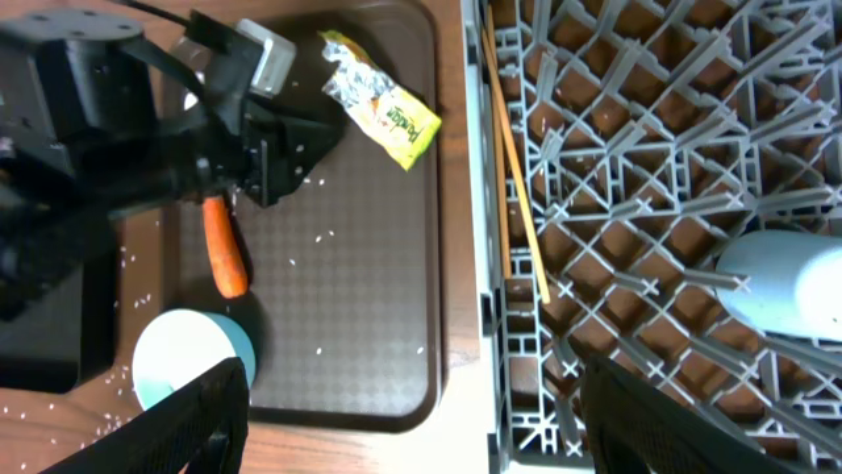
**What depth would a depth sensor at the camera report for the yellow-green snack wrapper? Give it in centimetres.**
39.3 centimeters

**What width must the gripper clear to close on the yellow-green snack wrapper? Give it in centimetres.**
5.0 centimeters

